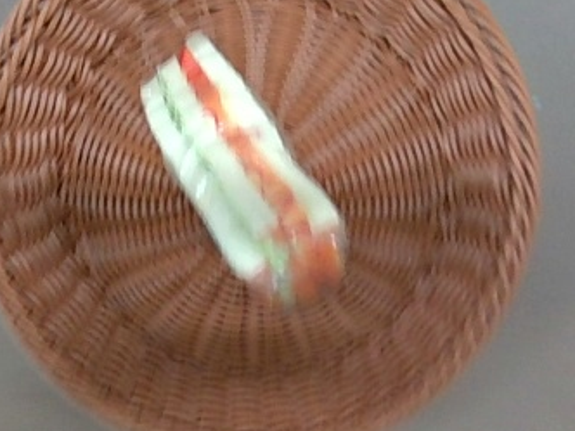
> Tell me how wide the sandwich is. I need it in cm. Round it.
5 cm
